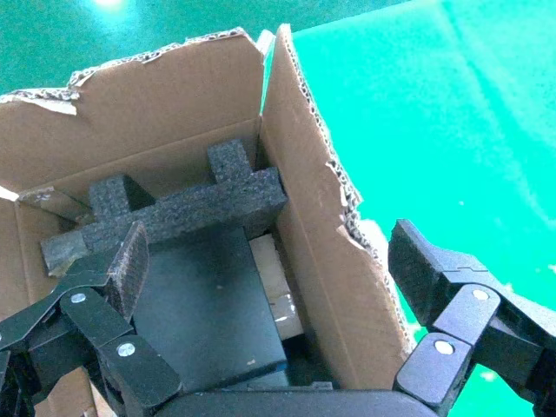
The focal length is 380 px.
What's the distance from my viewpoint to the surface at (437, 200) (m)?
0.480 metres
What distance is the surface at (385, 162) from the camera at (m)?
0.478 metres
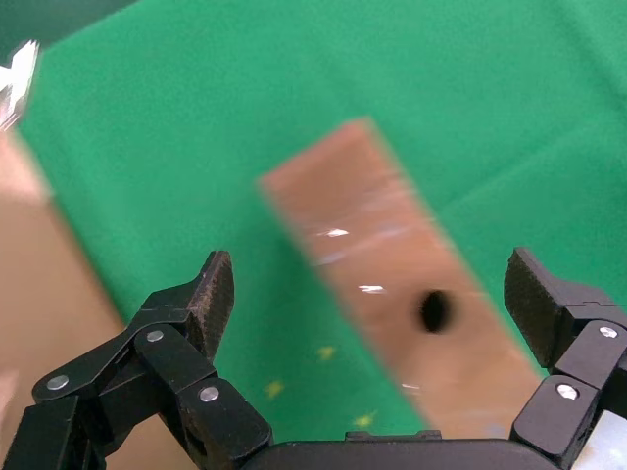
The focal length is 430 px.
What's the distance from my viewpoint to the surface at (527, 202) (m)?
0.421 metres
What distance is the surface at (137, 103) from the camera at (m)?
0.406 metres
